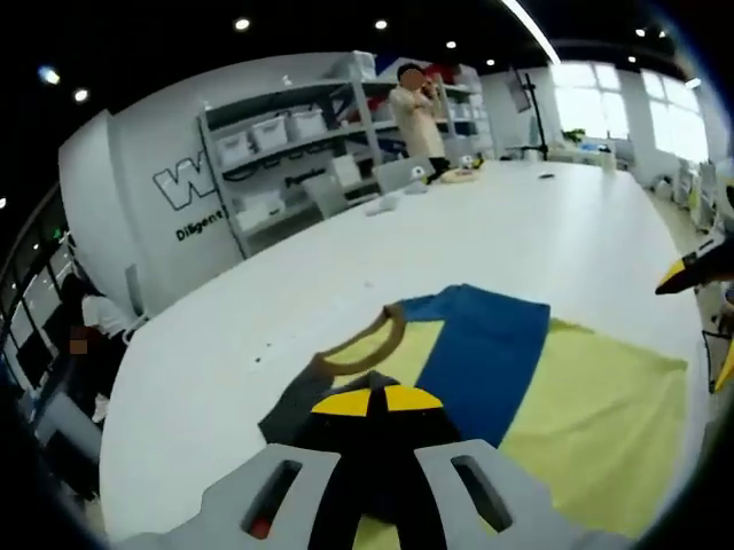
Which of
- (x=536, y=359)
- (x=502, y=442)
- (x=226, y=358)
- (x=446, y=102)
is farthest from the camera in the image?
(x=446, y=102)

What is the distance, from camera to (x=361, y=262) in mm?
530

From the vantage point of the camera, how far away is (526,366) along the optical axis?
7.90 inches

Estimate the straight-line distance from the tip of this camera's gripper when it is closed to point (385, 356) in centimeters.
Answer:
16.1

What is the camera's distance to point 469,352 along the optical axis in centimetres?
24.5

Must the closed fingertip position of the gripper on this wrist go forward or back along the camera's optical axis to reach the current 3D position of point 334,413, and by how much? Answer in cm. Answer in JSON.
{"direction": "back", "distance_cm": 4.8}

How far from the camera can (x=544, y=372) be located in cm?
18.8

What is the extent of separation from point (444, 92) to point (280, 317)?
11.703 feet

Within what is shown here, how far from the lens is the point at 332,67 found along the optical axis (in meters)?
2.102

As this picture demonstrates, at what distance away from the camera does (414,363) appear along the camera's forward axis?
0.256 m

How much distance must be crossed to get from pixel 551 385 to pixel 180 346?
65.8cm

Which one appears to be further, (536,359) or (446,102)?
(446,102)

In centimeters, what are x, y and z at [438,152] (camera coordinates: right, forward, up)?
(52.3, 169.2, 95.4)

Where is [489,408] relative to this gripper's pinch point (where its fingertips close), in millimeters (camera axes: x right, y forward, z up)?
(109, 54, -71)

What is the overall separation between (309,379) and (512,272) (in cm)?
34.2

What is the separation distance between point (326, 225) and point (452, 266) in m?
0.609

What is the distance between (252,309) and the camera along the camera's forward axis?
1.551ft

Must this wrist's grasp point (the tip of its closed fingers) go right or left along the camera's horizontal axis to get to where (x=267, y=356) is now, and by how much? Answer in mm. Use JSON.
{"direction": "left", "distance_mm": 155}

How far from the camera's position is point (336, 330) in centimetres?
34.8

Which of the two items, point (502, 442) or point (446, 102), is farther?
point (446, 102)

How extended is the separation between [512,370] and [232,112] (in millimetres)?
2457

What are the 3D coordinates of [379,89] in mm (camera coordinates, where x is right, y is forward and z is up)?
(85, 2293, 2200)

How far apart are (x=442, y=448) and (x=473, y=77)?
5260mm

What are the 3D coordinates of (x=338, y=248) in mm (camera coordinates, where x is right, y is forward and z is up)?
(-89, 649, 71)

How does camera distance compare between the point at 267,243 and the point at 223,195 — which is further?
the point at 267,243

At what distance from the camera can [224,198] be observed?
1.543 metres

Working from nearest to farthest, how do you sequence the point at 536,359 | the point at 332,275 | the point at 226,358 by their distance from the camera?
the point at 536,359 → the point at 226,358 → the point at 332,275
